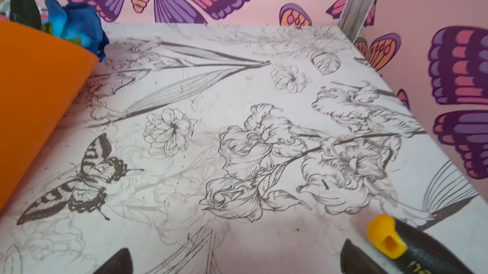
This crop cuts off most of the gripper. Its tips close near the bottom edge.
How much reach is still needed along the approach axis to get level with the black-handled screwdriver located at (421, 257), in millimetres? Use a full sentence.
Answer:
Only counting the approach direction, the black-handled screwdriver located at (421, 257) is forward of the fingertip plane by 28 mm.
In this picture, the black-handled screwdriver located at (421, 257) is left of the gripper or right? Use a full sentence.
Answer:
From the hand's current position, the black-handled screwdriver located at (421, 257) is to the right.
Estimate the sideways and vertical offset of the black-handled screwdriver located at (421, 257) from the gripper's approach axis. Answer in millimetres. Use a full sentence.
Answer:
The alignment correction needed for the black-handled screwdriver located at (421, 257) in the gripper's own frame is 119 mm right and 38 mm down.
